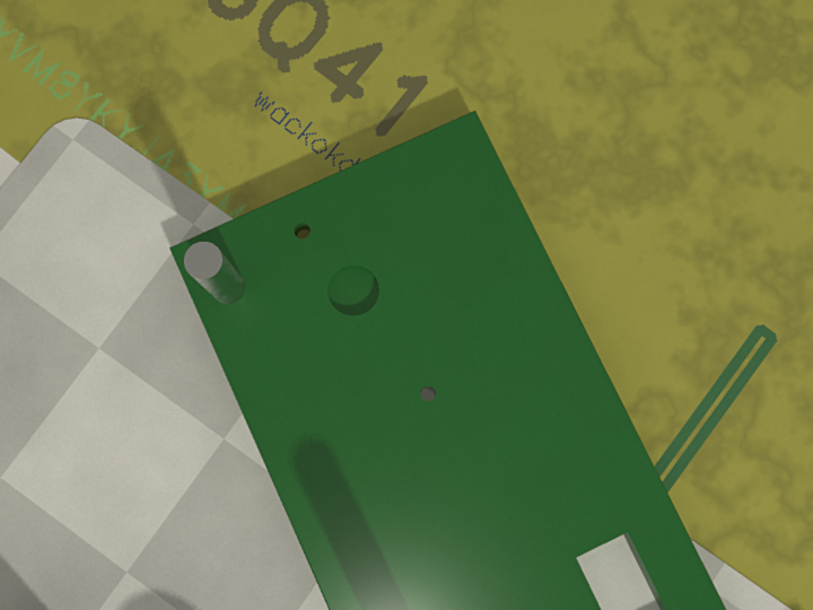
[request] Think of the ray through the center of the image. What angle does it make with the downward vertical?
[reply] 9°
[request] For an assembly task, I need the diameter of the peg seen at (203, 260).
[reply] 1.1 cm
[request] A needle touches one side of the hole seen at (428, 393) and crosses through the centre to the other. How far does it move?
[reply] 0.5 cm
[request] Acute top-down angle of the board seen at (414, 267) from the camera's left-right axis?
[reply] 65°
